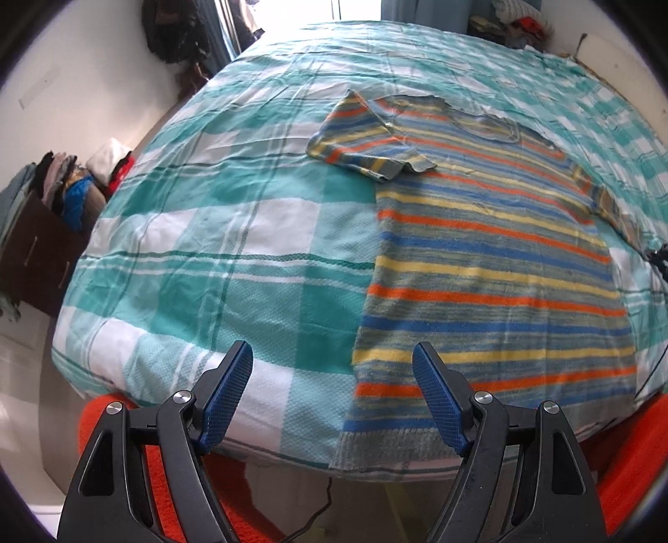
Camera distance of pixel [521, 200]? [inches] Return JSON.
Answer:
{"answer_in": 9.6}
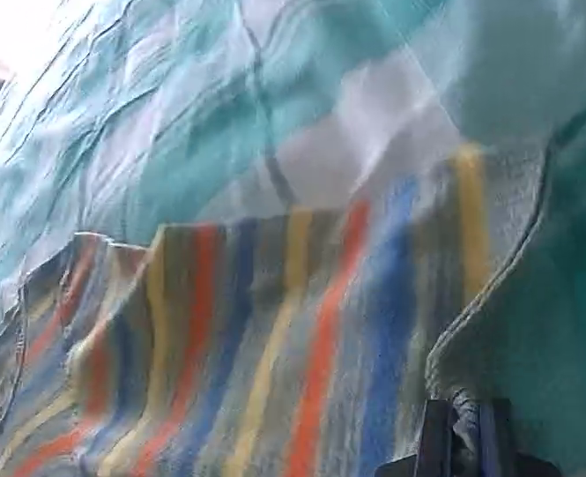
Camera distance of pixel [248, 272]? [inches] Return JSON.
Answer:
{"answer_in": 8.1}
